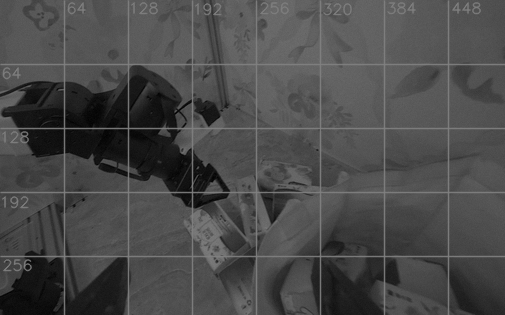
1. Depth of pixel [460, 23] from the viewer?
I'd say 39.2 cm.
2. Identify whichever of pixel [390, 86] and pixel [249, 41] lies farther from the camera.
That would be pixel [249, 41].
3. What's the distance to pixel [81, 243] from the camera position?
That's 53.2 cm.
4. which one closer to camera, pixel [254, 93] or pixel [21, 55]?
Pixel [21, 55] is closer to the camera.
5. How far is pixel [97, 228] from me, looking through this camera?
It's about 56.2 cm away.
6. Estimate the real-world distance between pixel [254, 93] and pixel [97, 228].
I get 65.5 cm.
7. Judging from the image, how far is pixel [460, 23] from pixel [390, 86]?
They're about 13.7 cm apart.
